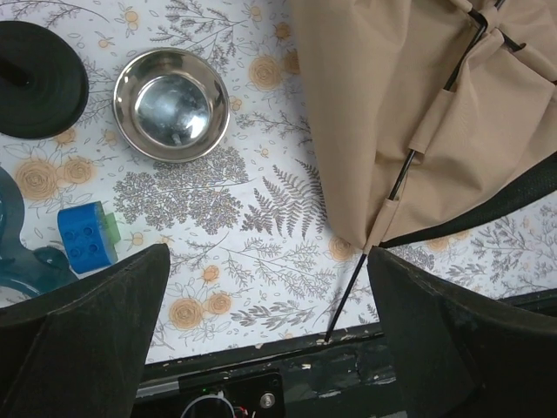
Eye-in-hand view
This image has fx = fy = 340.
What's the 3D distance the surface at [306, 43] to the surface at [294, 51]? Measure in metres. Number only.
0.09
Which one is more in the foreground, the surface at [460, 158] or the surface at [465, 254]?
surface at [460, 158]
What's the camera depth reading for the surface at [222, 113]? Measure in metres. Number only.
0.38
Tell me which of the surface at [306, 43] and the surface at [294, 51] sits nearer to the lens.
surface at [306, 43]
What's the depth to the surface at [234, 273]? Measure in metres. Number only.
0.42
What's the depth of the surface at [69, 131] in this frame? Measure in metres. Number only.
0.36
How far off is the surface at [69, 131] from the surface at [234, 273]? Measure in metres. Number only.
0.24
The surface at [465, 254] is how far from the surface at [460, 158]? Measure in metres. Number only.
0.19
